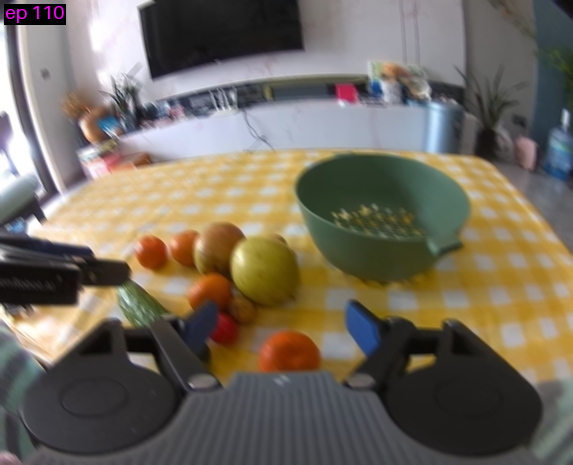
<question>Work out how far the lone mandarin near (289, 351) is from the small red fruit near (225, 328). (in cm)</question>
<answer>~7 centimetres</answer>
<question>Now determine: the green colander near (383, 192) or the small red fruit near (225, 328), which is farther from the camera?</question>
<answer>the green colander</answer>
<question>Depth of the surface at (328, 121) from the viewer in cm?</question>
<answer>~161 centimetres</answer>
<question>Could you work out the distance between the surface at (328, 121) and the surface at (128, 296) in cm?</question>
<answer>~166 centimetres</answer>
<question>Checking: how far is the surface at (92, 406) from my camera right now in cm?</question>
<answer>~4 centimetres</answer>
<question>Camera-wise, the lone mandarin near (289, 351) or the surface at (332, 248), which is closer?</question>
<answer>the lone mandarin near (289, 351)</answer>
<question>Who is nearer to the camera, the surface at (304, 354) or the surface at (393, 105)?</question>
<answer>the surface at (304, 354)</answer>
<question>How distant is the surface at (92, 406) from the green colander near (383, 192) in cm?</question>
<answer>~39 centimetres</answer>
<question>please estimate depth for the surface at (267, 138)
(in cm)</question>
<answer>~174 centimetres</answer>
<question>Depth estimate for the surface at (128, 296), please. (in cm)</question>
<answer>~25 centimetres</answer>
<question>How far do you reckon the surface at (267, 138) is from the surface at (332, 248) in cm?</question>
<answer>~166 centimetres</answer>
